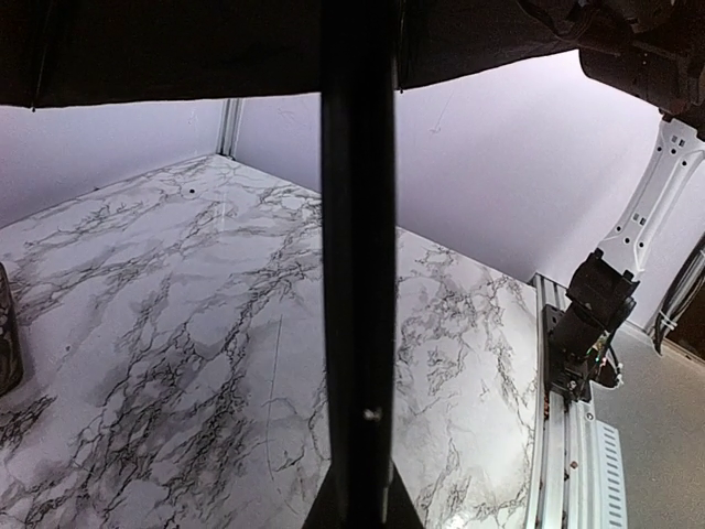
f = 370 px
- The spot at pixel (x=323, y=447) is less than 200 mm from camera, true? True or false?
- False.
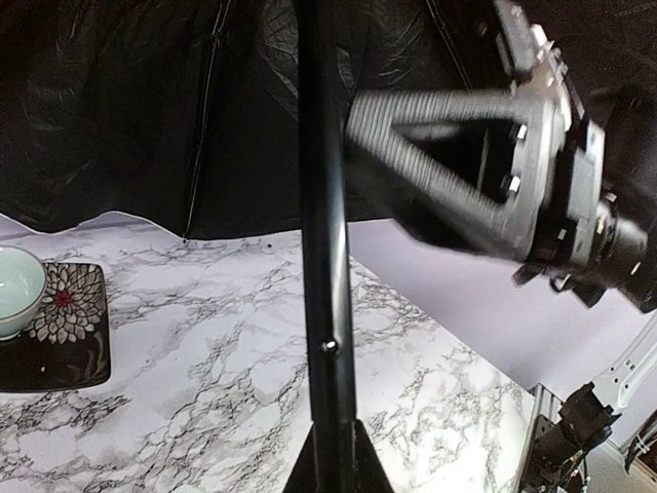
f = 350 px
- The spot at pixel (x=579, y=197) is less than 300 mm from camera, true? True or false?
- True.
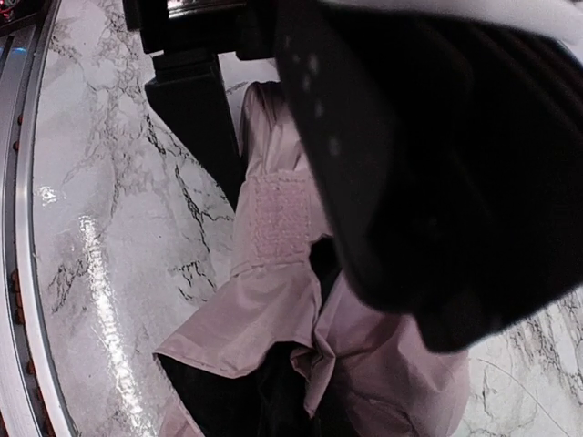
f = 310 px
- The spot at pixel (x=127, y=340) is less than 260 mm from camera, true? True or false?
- True.
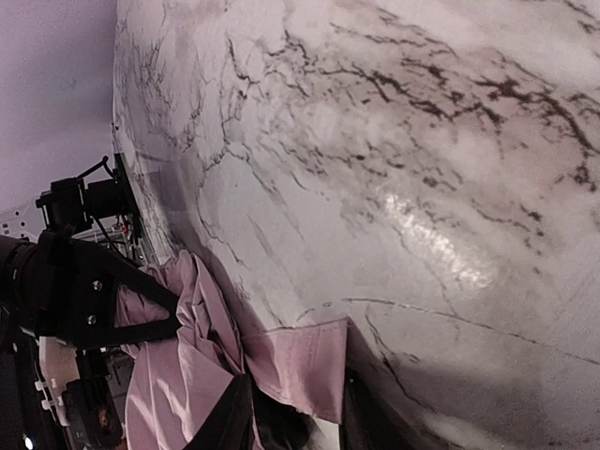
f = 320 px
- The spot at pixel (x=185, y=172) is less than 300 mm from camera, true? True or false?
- True.
